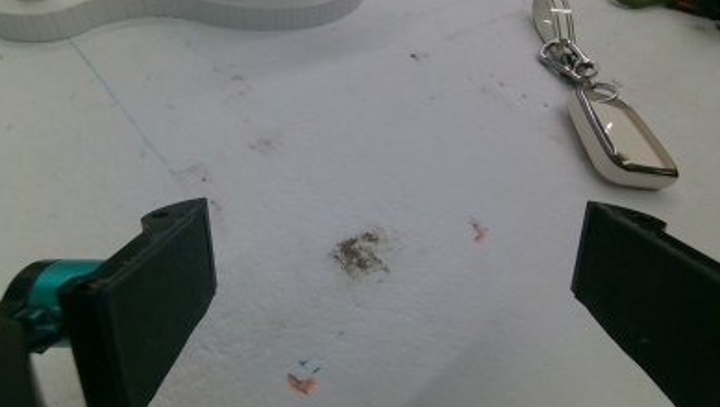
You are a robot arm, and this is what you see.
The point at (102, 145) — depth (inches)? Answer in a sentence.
The depth of the point at (102, 145) is 7.1 inches.
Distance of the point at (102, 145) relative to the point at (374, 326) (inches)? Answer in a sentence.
The point at (102, 145) lies at a distance from the point at (374, 326) of about 5.8 inches.
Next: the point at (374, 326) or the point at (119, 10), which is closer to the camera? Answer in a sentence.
Between the point at (119, 10) and the point at (374, 326), the nearer to the camera turns out to be the point at (374, 326).
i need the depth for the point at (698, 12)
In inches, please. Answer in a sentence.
The estimated depth of the point at (698, 12) from the camera is 15.0 inches.
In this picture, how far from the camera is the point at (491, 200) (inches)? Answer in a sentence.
From where the picture was taken, the point at (491, 200) is about 7.7 inches away.
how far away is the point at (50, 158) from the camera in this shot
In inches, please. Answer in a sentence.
The point at (50, 158) sits 6.8 inches from the camera.
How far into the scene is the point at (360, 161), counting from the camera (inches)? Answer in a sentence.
From the lens, the point at (360, 161) is about 7.8 inches away.
